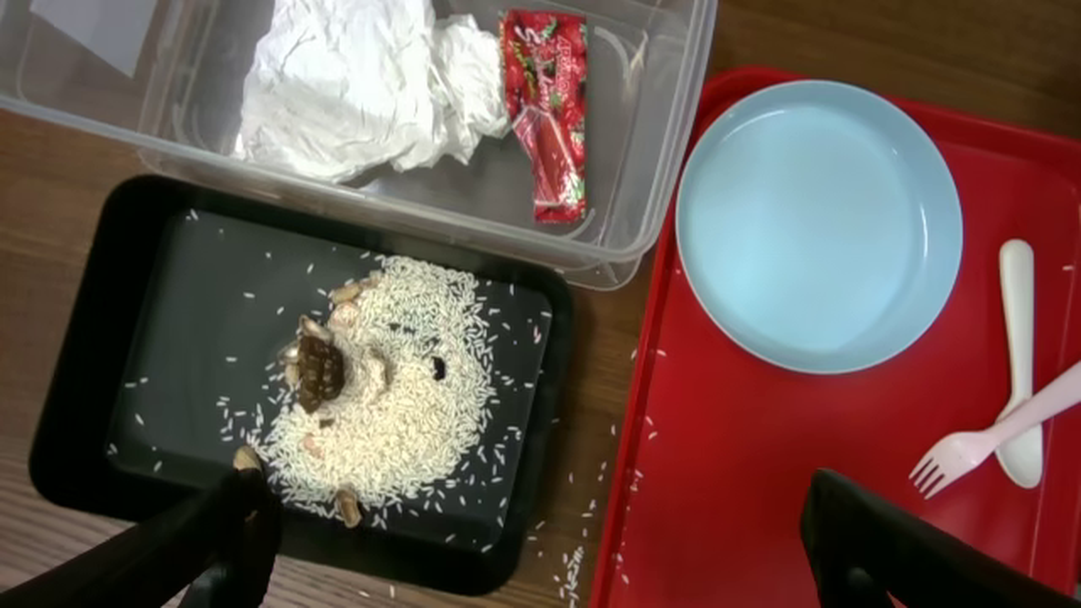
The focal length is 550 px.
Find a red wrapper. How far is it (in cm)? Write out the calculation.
Position in the image: (549, 110)
Edges: (510, 116), (583, 116)
Size in pixels = 583 - 510 = 73 px
Physical size ≈ 4.5 cm
Depth = focal length × physical size / size in pixels = 550 × 4.5 / 73 = 33.9 cm
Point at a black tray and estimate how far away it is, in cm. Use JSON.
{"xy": [152, 287], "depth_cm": 33.5}
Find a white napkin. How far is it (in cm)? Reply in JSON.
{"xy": [363, 93], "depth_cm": 32.8}
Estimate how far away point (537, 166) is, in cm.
33.5
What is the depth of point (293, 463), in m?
0.33
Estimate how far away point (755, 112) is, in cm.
35.5
